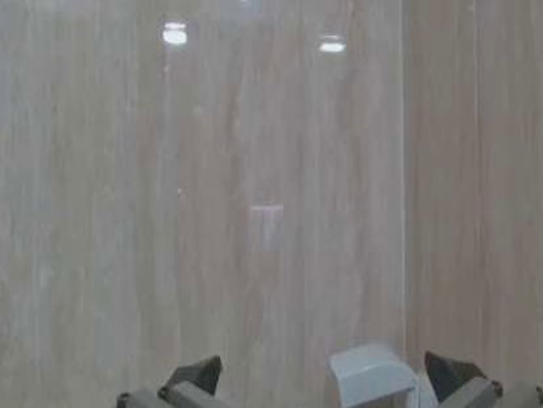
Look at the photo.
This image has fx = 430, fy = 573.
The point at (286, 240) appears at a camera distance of 72.3cm.
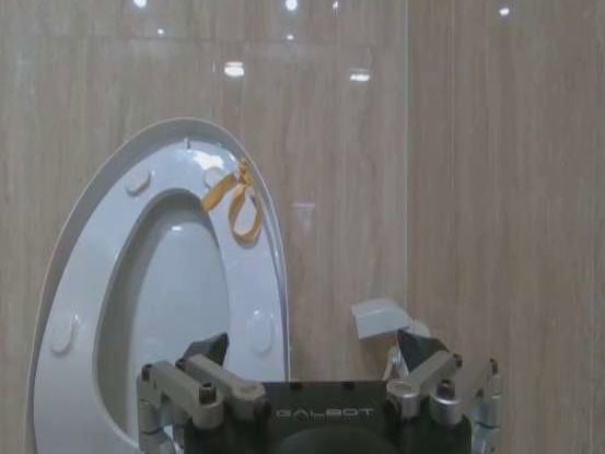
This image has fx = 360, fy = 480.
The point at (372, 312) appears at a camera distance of 73.0cm.
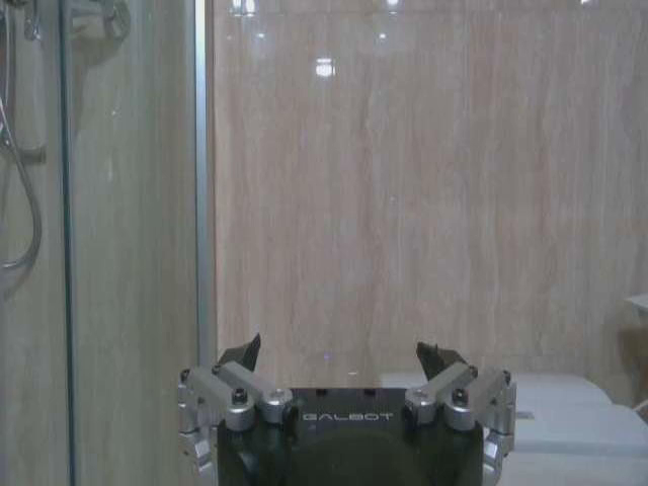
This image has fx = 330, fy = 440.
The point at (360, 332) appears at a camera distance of 75.3cm.
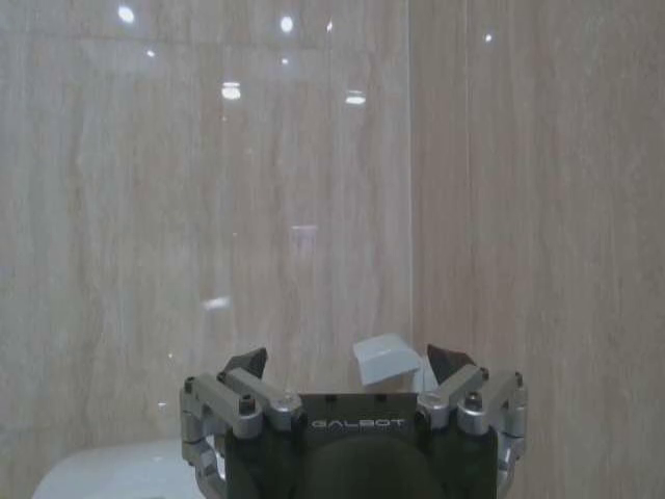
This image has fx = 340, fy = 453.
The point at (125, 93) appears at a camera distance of 67.7cm.
